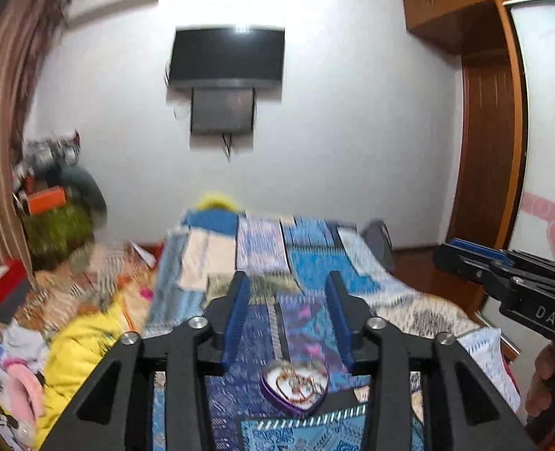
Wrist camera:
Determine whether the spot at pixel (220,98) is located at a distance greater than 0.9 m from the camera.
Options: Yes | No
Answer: Yes
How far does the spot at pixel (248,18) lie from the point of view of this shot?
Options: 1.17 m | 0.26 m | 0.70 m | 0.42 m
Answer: 1.17 m
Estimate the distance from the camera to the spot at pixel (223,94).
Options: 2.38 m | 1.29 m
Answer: 1.29 m
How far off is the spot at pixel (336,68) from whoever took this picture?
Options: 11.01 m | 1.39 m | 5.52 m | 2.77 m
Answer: 1.39 m
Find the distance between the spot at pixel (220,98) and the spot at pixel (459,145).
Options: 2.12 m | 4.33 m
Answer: 2.12 m
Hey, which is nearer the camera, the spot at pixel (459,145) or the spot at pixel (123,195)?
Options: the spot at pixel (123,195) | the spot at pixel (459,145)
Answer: the spot at pixel (123,195)
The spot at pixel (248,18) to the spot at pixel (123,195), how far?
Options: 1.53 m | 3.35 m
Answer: 1.53 m
